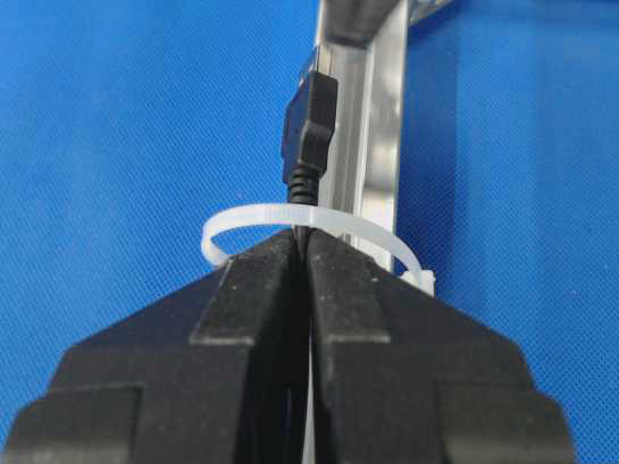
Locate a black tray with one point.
I can't spot any black tray.
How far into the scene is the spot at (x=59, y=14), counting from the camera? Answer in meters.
approximately 0.27 m
